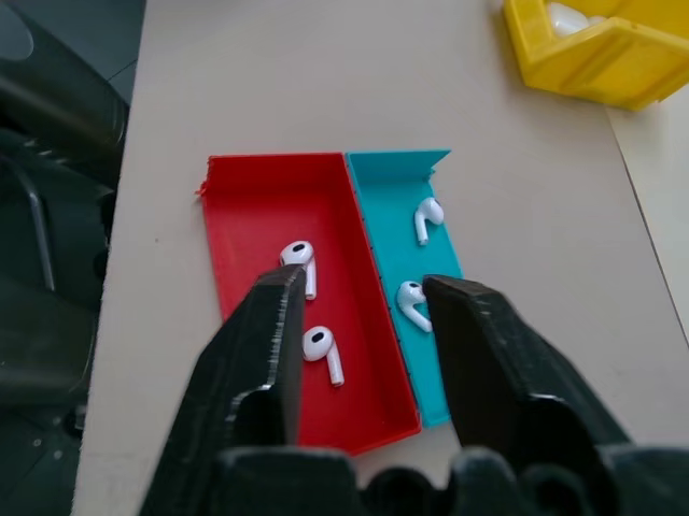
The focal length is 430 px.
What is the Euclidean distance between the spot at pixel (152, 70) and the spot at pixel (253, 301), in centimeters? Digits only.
22.3
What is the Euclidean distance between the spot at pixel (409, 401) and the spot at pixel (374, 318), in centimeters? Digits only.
4.2
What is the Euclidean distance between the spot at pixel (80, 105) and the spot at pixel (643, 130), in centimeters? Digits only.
52.1
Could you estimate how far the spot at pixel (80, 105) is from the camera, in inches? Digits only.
15.9
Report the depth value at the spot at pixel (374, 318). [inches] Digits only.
8.2
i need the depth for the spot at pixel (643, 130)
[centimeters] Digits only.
38.1
